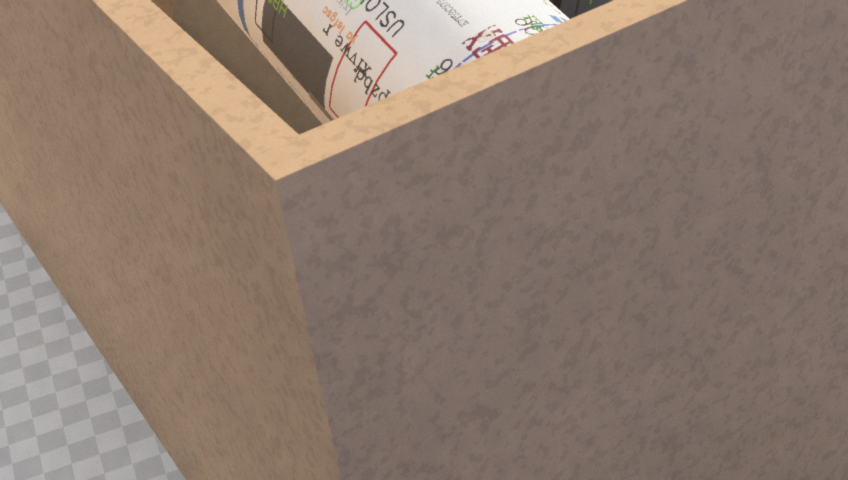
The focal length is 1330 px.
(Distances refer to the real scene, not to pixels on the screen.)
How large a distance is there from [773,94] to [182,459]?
0.655 ft

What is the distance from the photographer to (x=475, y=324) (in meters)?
0.216

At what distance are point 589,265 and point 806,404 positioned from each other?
0.291 feet

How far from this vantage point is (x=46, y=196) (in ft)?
1.233

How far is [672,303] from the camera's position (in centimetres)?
24.2

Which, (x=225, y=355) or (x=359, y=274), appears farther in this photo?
(x=225, y=355)

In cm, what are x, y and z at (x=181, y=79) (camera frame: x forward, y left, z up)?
(20.3, 3.7, 2.5)

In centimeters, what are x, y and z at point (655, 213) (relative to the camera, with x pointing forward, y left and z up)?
(22.7, -4.0, 0.5)

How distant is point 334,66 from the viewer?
271 millimetres

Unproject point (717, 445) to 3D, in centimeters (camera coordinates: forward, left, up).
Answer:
(27.5, -6.1, -4.3)

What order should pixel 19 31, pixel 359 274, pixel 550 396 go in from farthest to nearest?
pixel 19 31
pixel 550 396
pixel 359 274

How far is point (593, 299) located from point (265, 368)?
5.8 cm

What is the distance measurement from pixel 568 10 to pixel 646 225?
0.238 metres

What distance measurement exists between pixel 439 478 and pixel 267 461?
0.151 ft

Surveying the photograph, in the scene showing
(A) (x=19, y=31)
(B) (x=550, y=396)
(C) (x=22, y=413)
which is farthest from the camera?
(C) (x=22, y=413)

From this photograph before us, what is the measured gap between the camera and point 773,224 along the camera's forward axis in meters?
0.247

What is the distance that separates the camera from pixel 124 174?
0.267m

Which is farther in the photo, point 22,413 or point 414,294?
point 22,413

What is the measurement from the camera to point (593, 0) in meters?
0.441

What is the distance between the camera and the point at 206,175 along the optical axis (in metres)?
0.210

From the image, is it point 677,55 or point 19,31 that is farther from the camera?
point 19,31

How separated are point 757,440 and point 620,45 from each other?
0.116 m

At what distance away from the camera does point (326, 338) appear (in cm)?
19.9
